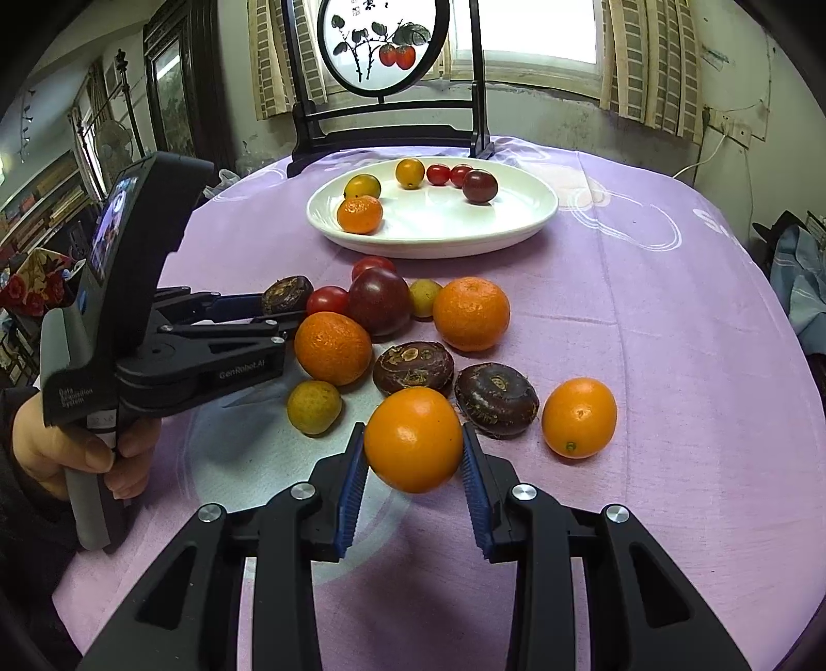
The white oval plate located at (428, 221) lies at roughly 29.8 cm from the camera.
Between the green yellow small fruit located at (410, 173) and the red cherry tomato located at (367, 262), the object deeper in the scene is the green yellow small fruit.
